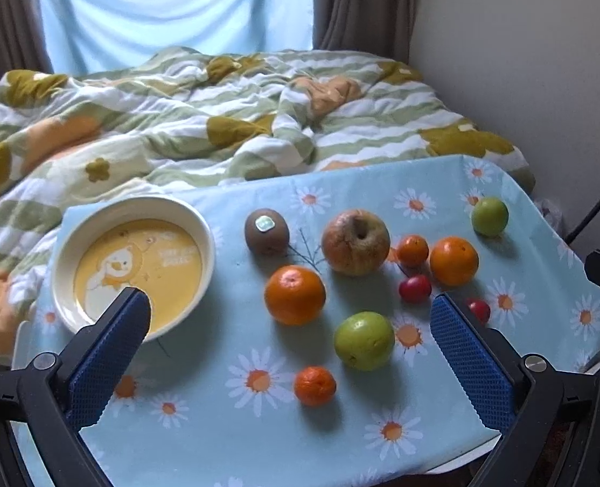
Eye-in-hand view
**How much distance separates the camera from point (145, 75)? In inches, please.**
Somewhere near 40.1 inches.

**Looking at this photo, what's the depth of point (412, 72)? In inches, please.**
That's 43.8 inches.

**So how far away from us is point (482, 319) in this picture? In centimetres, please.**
It's 30.4 centimetres away.

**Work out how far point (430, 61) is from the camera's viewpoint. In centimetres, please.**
Looks like 116.9 centimetres.

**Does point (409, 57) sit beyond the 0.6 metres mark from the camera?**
yes

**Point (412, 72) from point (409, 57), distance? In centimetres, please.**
I get 29.2 centimetres.

